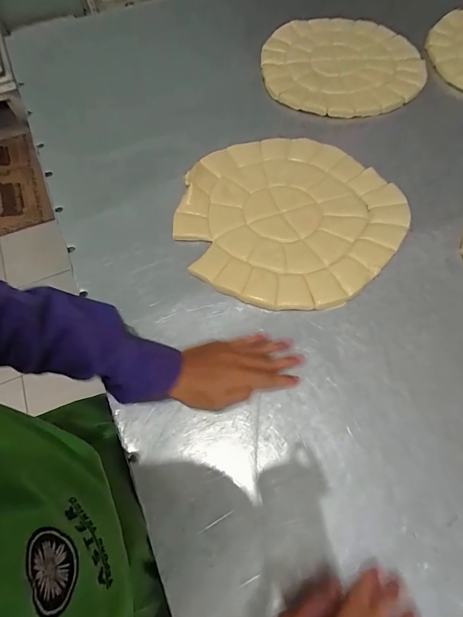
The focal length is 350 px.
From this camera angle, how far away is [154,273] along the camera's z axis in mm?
491

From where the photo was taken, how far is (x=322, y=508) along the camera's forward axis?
0.344m

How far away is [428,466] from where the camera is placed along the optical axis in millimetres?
358

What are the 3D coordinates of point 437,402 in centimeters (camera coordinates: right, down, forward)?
(23.4, 10.7, 38.7)

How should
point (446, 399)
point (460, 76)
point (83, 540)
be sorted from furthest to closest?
1. point (460, 76)
2. point (446, 399)
3. point (83, 540)

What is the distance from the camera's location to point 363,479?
35.6 centimetres

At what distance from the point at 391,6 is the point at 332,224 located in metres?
0.887

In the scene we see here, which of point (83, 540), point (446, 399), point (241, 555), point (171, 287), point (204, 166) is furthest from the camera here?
point (204, 166)

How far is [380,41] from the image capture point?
26.55 inches

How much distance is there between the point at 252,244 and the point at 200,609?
41.0cm

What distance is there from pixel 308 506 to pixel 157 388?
197 millimetres

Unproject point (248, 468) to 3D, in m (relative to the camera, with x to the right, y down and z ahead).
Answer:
(0.018, 0.171, 0.369)

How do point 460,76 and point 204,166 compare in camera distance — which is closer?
point 204,166

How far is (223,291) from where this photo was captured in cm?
46.5

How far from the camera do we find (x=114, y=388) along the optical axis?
14.66 inches

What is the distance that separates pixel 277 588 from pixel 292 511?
65mm

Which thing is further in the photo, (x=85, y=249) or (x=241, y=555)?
(x=85, y=249)

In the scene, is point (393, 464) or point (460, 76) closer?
point (393, 464)

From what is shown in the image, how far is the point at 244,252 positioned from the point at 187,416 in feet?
0.756

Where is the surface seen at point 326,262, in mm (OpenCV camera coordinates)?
(128, -62, 466)

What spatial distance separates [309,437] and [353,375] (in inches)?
3.61

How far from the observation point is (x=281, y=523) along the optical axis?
13.47 inches

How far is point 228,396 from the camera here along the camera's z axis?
38.8 cm
